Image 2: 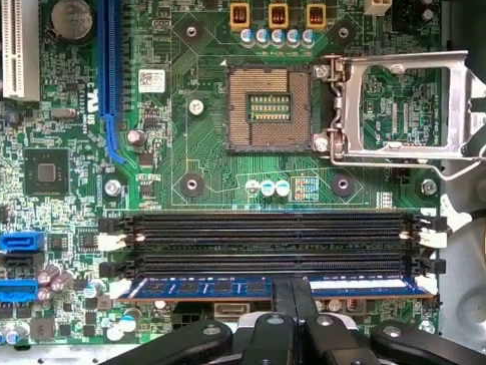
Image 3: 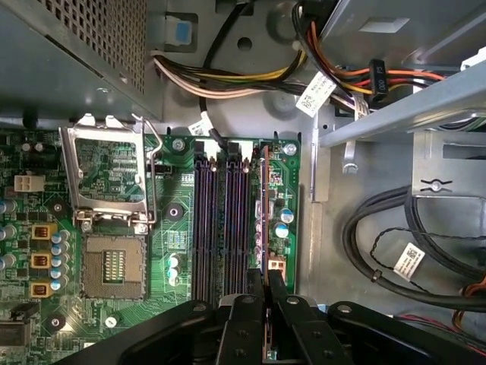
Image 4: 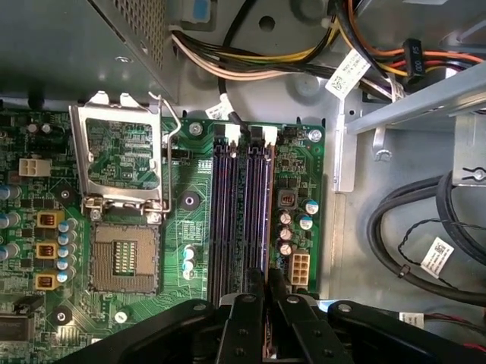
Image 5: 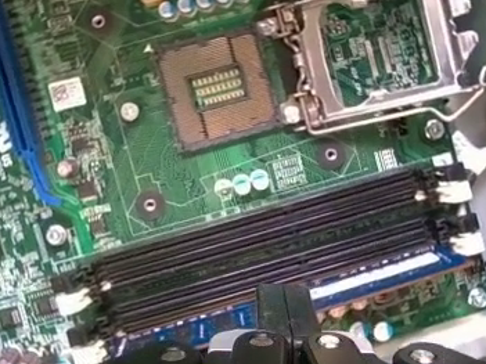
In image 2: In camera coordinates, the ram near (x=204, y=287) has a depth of 18.7 centimeters.
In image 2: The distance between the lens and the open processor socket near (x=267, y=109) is 19.4 centimeters.
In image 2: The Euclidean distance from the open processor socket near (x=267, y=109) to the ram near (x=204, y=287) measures 9.0 centimeters.
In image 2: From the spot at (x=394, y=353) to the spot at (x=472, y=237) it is 13.6 centimeters.
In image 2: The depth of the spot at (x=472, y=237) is 20.6 centimeters.
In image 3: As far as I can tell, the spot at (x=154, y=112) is 18.2 centimeters from the camera.
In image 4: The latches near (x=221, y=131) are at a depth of 16.5 centimeters.
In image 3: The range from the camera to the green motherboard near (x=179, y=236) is 19.6 centimeters.
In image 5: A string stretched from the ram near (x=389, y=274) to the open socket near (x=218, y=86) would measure 9.6 centimeters.
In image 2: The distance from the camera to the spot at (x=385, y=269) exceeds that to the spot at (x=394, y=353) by 9.2 centimeters.
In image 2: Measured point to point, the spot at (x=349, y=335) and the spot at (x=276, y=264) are 8.8 centimeters apart.
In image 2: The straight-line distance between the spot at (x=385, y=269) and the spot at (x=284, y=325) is 9.8 centimeters.
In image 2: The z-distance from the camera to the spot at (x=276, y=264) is 19.4 centimeters.
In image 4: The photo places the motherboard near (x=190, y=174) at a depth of 18.2 centimeters.
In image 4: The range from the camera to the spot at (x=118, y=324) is 18.4 centimeters.
